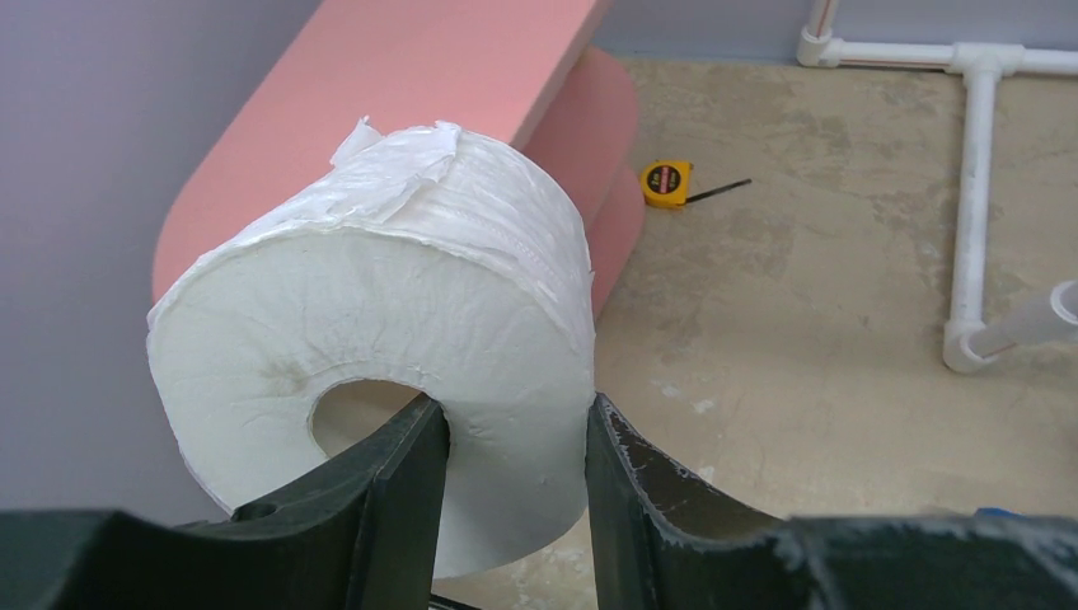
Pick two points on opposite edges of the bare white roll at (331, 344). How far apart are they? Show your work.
Real size ~ 10.0 cm
Edges: (148, 336), (593, 356)
Size in pixels = sqrt((593 - 148)**2 + (356 - 336)**2) = 445 px
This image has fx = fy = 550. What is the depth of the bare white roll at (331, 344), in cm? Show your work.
Distance = focal length * real size / size in pixels = 550 * 10.0 / 445 = 12.4 cm
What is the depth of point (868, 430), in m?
0.54
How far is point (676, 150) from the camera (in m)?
0.69
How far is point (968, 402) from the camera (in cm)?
53.2
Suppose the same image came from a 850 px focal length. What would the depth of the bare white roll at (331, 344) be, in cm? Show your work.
Distance = focal length * real size / size in pixels = 850 * 10.0 / 445 = 19.1 cm
